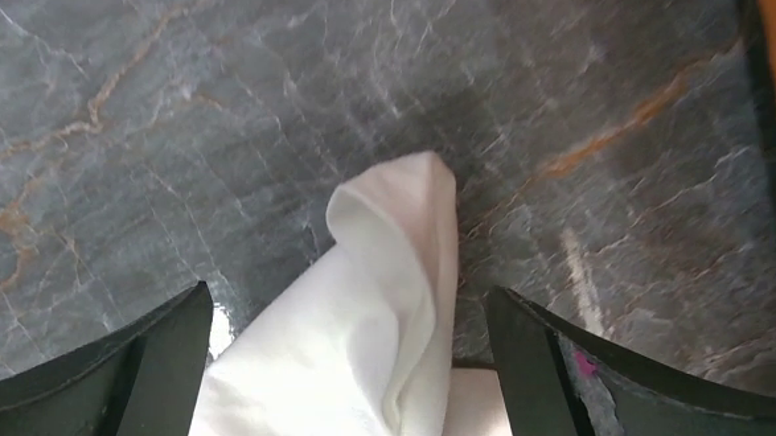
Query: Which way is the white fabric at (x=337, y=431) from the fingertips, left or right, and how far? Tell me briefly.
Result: Just about 0.4 cm left.
